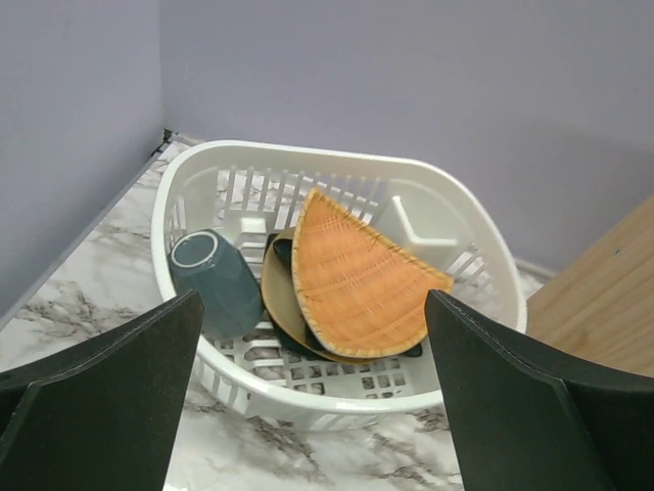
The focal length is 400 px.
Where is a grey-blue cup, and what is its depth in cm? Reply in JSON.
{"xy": [218, 281], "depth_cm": 38.9}
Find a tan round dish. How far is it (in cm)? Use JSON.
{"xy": [277, 302], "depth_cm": 46.7}
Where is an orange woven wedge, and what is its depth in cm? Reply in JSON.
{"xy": [364, 276], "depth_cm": 52.5}
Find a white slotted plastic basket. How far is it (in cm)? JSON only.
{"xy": [336, 159], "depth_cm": 51.9}
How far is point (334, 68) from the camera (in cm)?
58.9
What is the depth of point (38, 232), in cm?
47.6
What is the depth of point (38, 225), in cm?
47.3
